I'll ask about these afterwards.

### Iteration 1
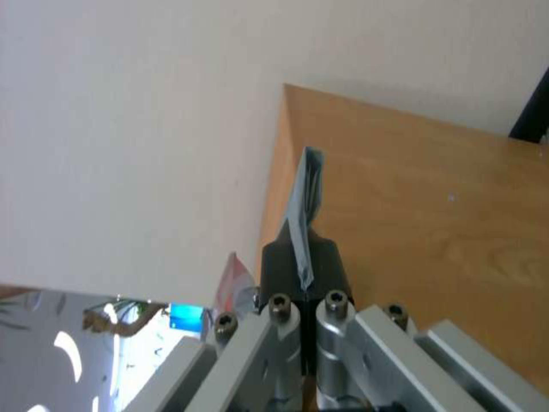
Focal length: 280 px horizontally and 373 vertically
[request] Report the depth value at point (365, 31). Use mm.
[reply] 390 millimetres
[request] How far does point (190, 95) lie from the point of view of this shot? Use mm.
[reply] 411 millimetres
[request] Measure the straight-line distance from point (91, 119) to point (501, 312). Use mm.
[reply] 508 millimetres

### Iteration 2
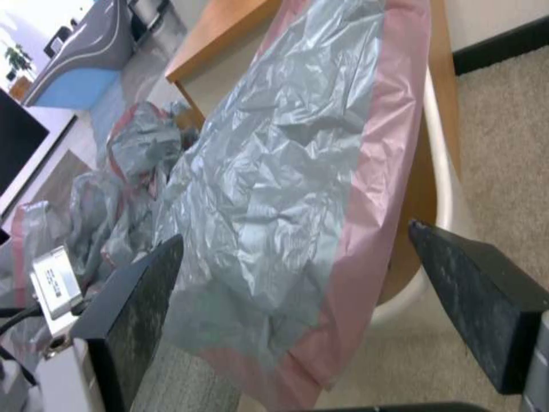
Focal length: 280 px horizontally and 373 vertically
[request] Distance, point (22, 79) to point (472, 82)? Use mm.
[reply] 5629 millimetres
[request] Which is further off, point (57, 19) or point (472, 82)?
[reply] point (57, 19)
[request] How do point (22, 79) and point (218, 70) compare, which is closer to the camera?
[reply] point (218, 70)

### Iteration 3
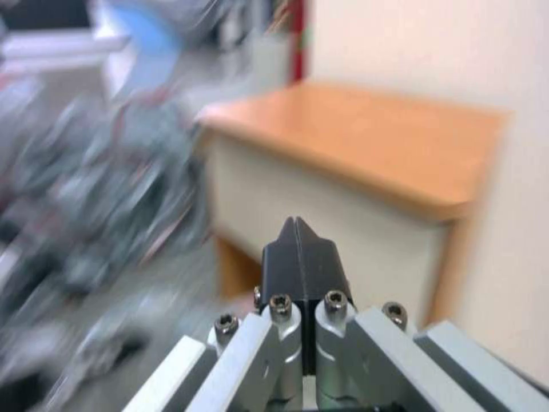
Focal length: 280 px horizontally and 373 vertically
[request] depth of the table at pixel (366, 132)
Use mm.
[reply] 402 millimetres
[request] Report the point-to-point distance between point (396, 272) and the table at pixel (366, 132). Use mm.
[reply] 161 millimetres
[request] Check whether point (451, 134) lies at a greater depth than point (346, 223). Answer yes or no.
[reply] yes
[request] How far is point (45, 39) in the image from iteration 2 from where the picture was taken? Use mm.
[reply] 4294 millimetres
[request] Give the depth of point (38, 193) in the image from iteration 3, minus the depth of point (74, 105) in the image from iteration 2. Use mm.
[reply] -3785 millimetres
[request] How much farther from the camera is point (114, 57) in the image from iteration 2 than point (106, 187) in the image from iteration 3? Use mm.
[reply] 3753 millimetres
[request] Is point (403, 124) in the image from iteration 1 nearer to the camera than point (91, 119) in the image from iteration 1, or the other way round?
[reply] point (403, 124) in the image from iteration 1
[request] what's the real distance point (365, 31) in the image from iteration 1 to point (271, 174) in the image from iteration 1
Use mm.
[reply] 205 millimetres
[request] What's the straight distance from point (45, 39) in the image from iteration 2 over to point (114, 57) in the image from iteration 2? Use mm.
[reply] 945 millimetres
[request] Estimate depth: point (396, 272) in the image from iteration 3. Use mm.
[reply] 315 millimetres
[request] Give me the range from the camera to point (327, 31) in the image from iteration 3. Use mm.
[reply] 653 millimetres
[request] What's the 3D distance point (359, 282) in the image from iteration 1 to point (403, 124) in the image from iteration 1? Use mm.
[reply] 241 millimetres
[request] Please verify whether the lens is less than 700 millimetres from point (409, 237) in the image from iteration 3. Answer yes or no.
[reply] yes
